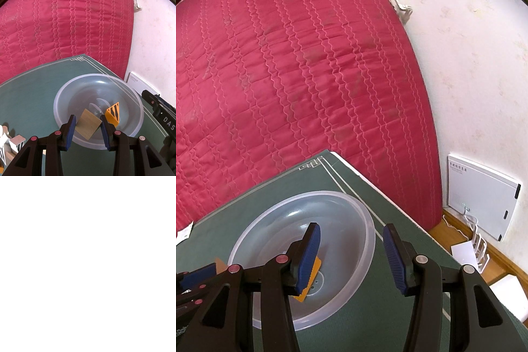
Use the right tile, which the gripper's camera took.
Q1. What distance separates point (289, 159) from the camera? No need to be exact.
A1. 53 cm.

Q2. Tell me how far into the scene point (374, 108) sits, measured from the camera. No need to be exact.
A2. Maybe 57 cm.

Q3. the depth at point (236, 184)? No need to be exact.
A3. Point (236, 184) sits about 48 cm away.

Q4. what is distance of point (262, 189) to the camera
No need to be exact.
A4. Its depth is about 46 cm.

